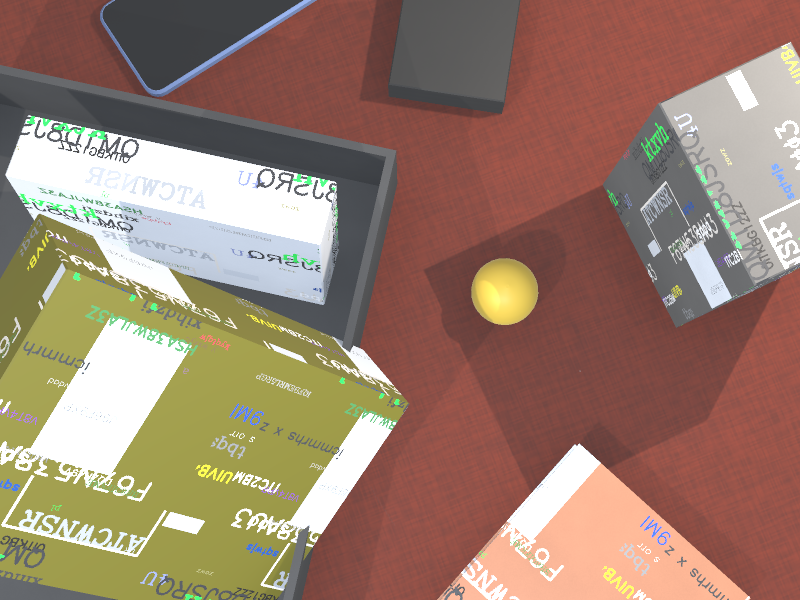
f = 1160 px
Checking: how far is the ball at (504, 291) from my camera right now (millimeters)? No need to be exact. 670
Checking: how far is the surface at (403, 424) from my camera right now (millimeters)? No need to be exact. 698
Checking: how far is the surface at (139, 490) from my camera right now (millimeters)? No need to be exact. 554
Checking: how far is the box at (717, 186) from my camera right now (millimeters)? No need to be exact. 553
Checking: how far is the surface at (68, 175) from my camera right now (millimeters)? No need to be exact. 617
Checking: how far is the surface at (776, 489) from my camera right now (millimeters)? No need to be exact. 691
